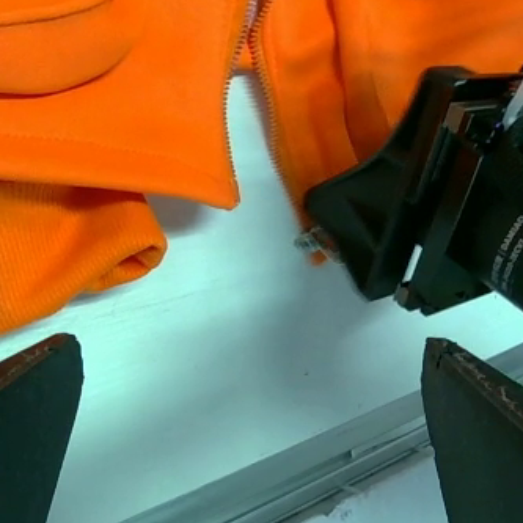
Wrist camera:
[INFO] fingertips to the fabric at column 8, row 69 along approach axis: 3 inches
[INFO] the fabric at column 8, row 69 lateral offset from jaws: left by 3 inches
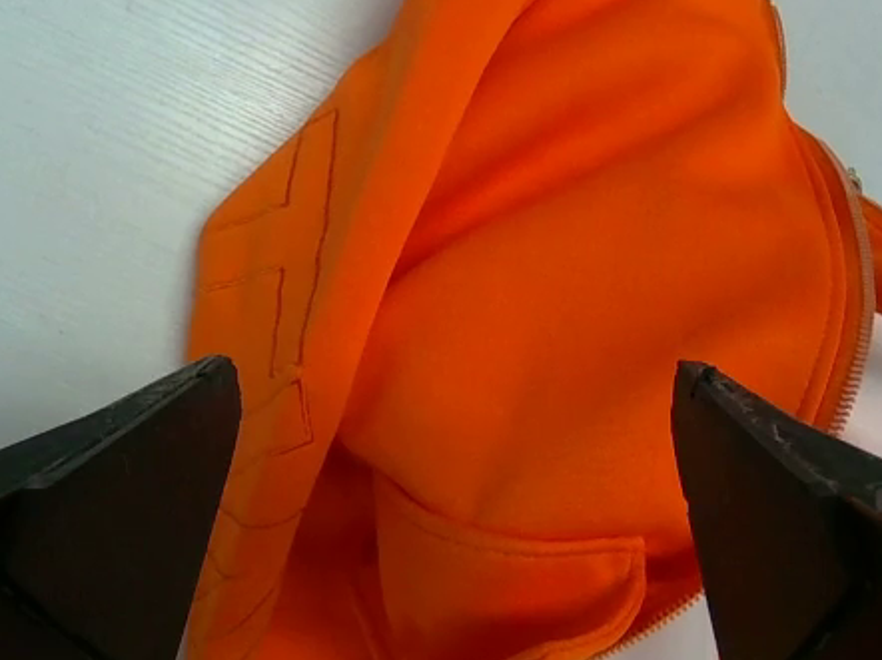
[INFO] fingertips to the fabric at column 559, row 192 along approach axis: 5 inches
